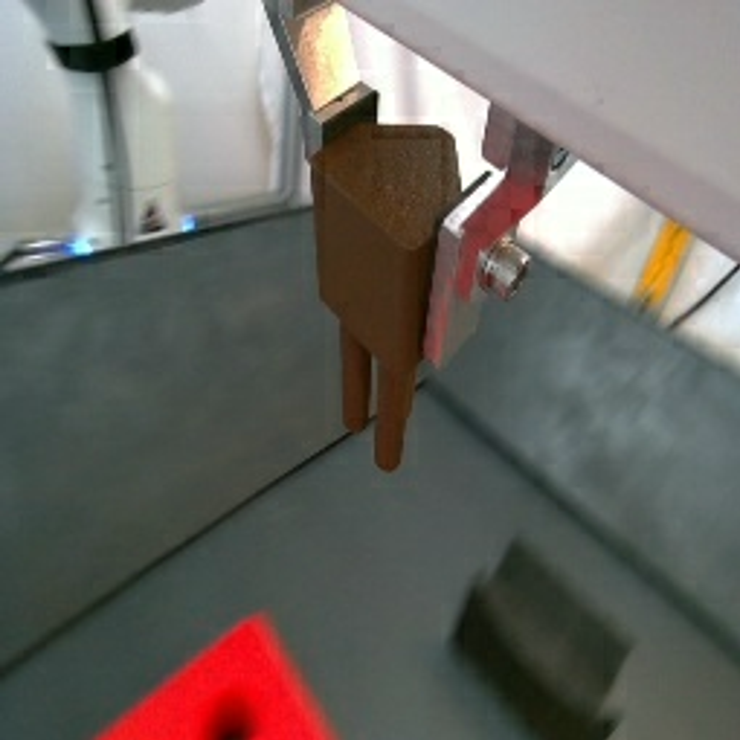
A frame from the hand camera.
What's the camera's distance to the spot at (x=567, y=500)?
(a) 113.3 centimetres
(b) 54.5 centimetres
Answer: (b)
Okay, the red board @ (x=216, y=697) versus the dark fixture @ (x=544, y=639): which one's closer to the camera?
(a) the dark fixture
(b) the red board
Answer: (b)
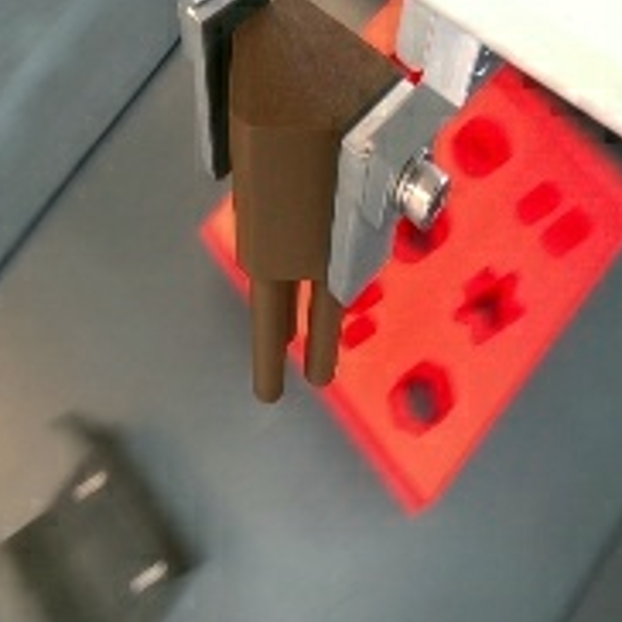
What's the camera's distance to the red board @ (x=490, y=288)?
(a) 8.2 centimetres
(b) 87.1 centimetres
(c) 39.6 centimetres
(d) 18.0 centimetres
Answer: (c)
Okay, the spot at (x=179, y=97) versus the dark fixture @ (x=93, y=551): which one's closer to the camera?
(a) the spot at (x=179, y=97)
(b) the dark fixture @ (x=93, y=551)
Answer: (b)
